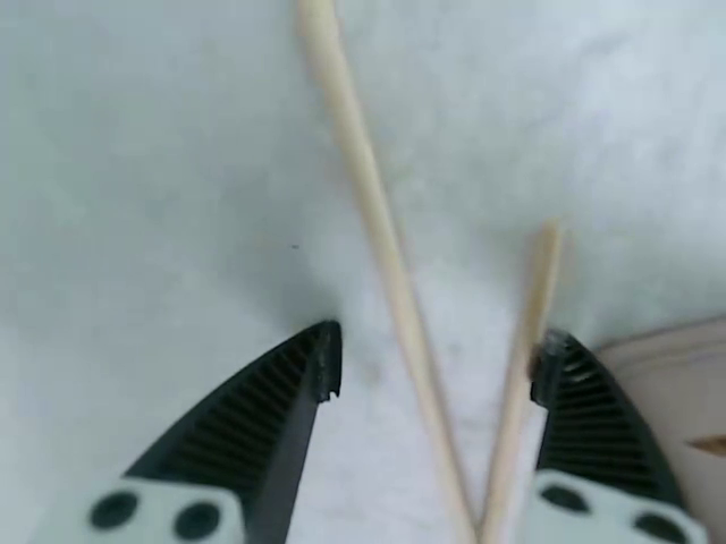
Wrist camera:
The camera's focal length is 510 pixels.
**I want to know how far pixel (623, 359) is from the camera. Tell me briefly.**
Roughly 13.1cm from the viewpoint.

**Which is the more faraway one, pixel (340, 229) or pixel (559, 434)? Tell me briefly.**
Pixel (340, 229) lies farther out.

**Please estimate how far pixel (234, 330) lies from pixel (559, 434). Tell me briefly.**
Estimated: 7.9cm.

**How far into the scene is pixel (549, 353), counting from the camera? Tell me briefly.**
Around 11.9cm.

**How far is pixel (438, 314) located from pixel (623, 359)? Tell me briefly.**
The distance is about 4.9cm.

